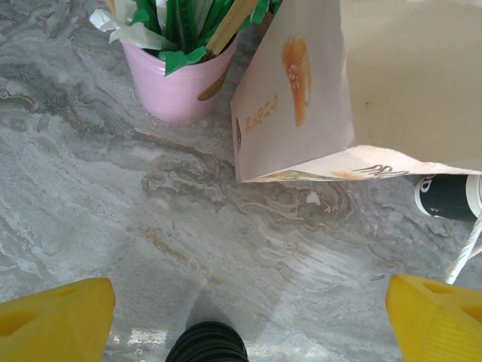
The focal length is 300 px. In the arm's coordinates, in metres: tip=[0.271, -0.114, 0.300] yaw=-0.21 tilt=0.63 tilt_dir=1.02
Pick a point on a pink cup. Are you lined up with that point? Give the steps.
Pink cup: at (179, 98)
Spot straight below the gripper: (195, 241)
Error right in the image ≈ -0.025 m
Error up in the image ≈ 0.145 m
Image right, in the arm's axes = (cos(yaw), sin(yaw)) = (cos(-0.21), sin(-0.21)) = (0.978, -0.208)
Image up, in the arm's axes = (-sin(yaw), cos(yaw)) = (0.208, 0.978)
Move = error right × image right + error up × image up = -0.025 × (0.978, -0.208) + 0.145 × (0.208, 0.978) = (0.006, 0.147) m
New position = tip + move = (0.271, -0.114) + (0.006, 0.147) = (0.277, 0.033) m
Distance to move = √(0.006² + 0.147²) = 0.147 m
Lined up (within 0.02 m)? 0.147 ≥ 0.02, so no
